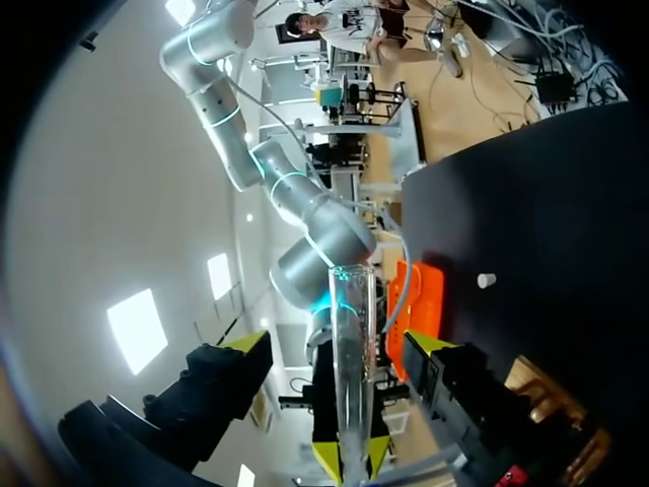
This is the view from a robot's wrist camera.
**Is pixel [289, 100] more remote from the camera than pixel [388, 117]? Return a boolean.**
true

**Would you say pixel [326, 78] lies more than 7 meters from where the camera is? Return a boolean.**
false

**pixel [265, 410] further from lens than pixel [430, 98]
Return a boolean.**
true

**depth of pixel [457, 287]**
0.37 meters

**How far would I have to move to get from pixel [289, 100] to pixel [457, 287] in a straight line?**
6.07 meters

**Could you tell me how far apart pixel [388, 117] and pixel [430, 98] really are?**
1.10 meters

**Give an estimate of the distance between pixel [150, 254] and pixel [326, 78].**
4.05 meters

